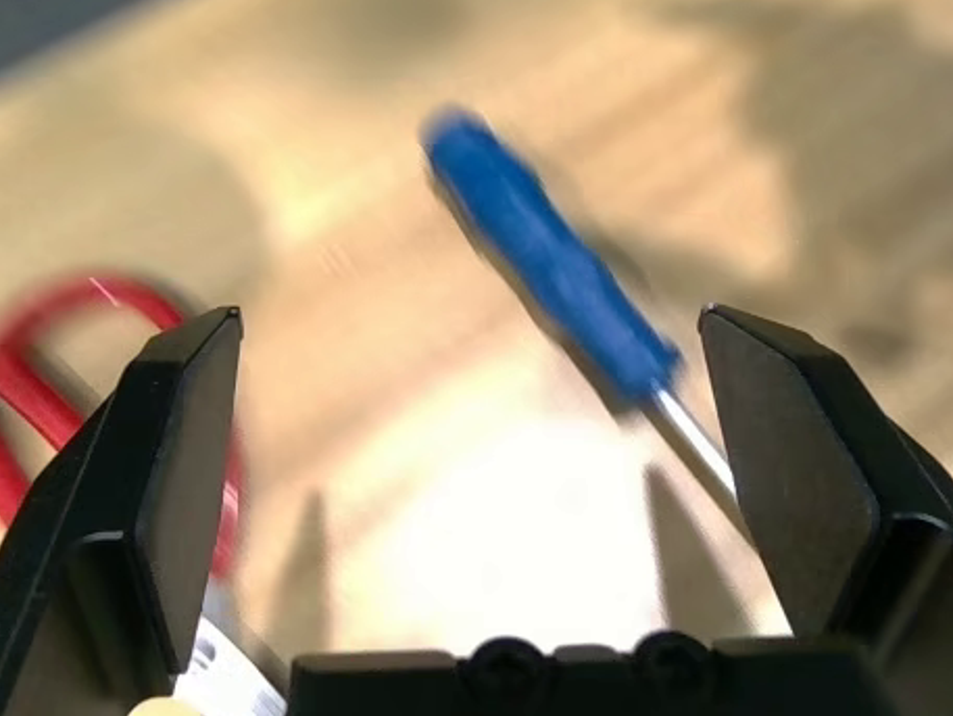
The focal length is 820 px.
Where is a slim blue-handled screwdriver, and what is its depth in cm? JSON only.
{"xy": [499, 195], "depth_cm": 19.8}
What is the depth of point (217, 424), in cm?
11.5
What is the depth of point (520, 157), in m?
0.218
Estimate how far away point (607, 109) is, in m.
0.222
